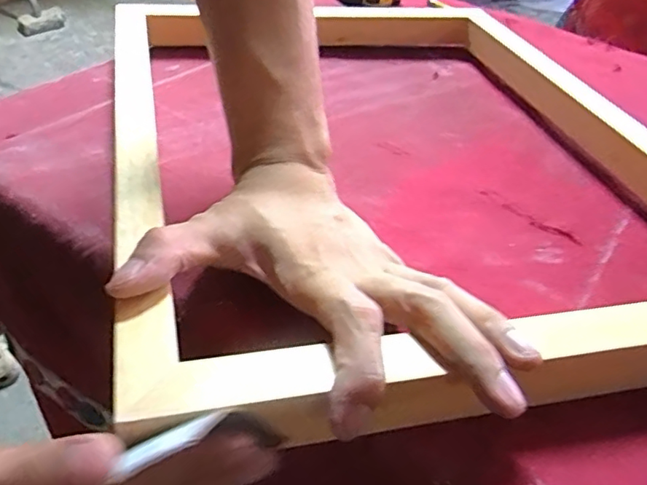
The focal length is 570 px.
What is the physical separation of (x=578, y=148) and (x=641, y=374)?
23.4cm

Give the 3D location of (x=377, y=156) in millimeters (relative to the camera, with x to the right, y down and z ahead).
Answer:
(39, -63, 419)

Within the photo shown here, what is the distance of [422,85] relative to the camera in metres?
0.52

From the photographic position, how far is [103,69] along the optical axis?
0.46 metres

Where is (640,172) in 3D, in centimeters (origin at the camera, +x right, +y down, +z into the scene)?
(21.3, -4.7, 39.3)

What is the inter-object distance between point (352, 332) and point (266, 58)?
0.524 feet

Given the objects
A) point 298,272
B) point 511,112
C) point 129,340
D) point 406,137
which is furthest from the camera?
point 511,112

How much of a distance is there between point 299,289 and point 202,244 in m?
0.05

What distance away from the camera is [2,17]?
2.23m

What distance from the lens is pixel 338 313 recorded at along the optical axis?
21.5 cm

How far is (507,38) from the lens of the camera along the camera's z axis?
0.53 meters

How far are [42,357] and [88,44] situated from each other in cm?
228.8

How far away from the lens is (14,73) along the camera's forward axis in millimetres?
2118

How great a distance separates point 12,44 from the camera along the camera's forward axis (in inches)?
86.00

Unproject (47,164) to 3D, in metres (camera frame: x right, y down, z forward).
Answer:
(-0.176, -0.050, 0.353)

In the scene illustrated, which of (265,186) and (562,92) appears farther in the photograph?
(562,92)

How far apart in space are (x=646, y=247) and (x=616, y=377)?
14.0 cm

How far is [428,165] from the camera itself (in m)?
0.41

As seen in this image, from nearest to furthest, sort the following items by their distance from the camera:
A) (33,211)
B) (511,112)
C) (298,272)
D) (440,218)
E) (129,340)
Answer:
(129,340) < (298,272) < (33,211) < (440,218) < (511,112)

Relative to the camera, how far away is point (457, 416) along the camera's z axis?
0.24 meters

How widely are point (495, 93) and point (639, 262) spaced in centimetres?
23.2

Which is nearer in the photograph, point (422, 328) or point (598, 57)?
point (422, 328)
